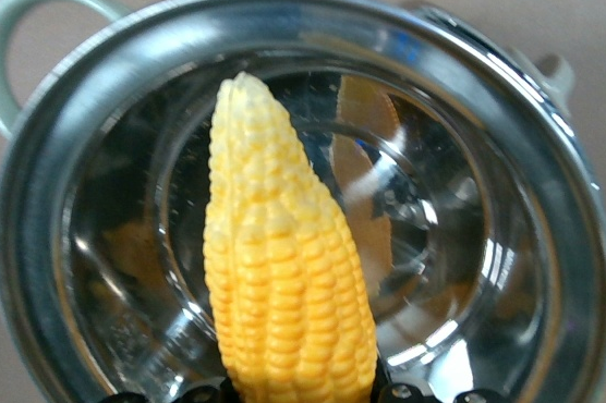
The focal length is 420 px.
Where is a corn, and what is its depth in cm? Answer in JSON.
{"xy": [286, 319], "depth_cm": 10.5}
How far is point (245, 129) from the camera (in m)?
0.104
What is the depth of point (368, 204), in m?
0.245
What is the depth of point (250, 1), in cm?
12.3
